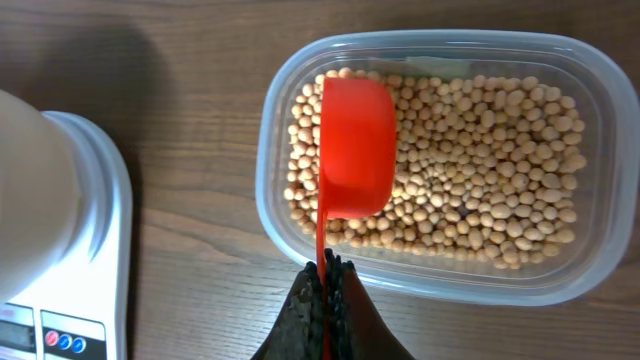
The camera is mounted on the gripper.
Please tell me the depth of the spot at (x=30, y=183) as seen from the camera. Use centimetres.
18.3
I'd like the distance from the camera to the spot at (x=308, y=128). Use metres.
0.174
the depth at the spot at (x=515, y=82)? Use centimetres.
15.3
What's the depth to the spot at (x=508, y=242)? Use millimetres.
154
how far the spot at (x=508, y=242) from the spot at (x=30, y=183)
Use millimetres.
258
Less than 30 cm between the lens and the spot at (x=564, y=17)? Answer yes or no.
Yes.
